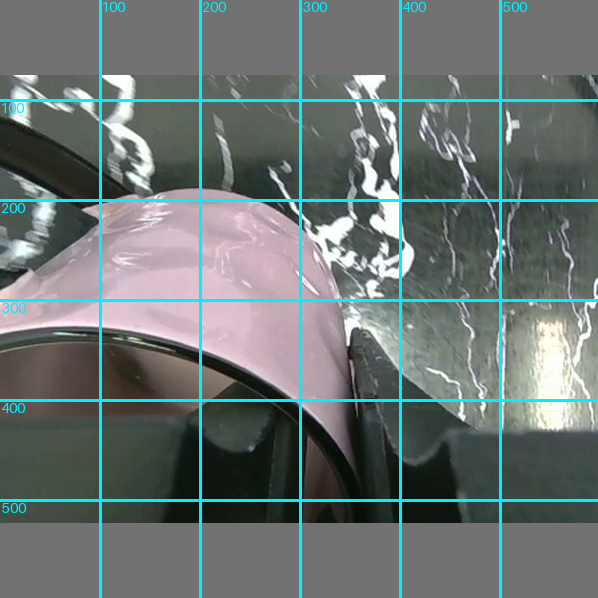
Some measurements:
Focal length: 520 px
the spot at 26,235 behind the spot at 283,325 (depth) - 18.3 cm.
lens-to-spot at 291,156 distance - 27.6 cm.
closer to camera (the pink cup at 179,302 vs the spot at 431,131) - The pink cup at 179,302.
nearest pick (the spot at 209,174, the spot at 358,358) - The spot at 358,358.
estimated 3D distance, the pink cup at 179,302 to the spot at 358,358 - 4.4 cm.
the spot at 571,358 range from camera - 28.9 cm.
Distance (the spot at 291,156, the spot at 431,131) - 7.8 cm.
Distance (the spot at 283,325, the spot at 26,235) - 23.3 cm.
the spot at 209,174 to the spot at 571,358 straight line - 22.8 cm.
